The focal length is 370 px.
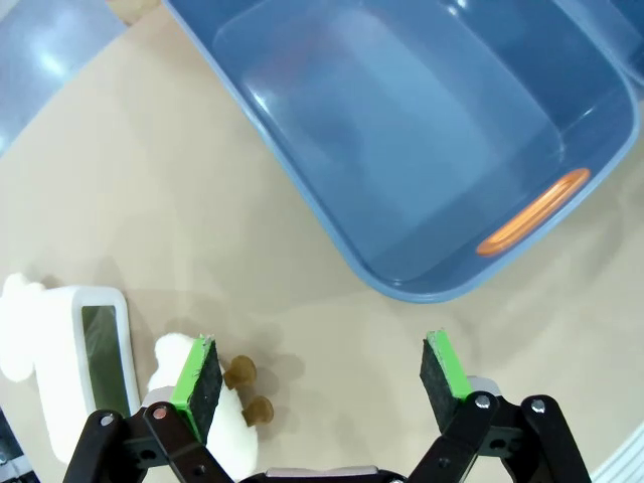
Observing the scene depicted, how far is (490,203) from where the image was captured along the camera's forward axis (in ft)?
0.77

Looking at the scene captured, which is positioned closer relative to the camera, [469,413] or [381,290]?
[469,413]

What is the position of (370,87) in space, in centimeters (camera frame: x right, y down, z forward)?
(3.7, -11.9, 25.3)

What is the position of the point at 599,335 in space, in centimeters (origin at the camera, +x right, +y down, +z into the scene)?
(21.5, 6.9, 21.9)

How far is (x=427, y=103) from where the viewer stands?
0.813ft

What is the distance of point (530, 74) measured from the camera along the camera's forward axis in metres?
0.22

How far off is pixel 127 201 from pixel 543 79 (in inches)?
13.28

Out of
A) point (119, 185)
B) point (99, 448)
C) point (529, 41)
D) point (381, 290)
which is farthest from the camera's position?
point (119, 185)

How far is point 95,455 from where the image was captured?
0.07m

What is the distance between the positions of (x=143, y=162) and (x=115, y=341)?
144mm

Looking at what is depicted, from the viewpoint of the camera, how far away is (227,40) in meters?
0.26

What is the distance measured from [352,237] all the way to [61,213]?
0.869 ft

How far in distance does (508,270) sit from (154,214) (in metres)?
0.27

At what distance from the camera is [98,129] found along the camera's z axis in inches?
11.07

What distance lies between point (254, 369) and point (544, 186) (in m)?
0.24

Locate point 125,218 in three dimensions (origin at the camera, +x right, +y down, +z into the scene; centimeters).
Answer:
(-16.0, -2.3, 26.8)

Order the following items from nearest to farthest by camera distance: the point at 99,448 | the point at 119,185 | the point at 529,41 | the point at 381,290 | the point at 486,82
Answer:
the point at 99,448 < the point at 381,290 < the point at 529,41 < the point at 486,82 < the point at 119,185

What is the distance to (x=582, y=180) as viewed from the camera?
151mm

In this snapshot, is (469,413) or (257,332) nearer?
(469,413)

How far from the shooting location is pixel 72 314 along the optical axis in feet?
0.63

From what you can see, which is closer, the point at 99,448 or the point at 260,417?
the point at 99,448

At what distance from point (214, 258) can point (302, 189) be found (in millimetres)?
127

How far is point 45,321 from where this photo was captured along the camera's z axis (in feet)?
0.63
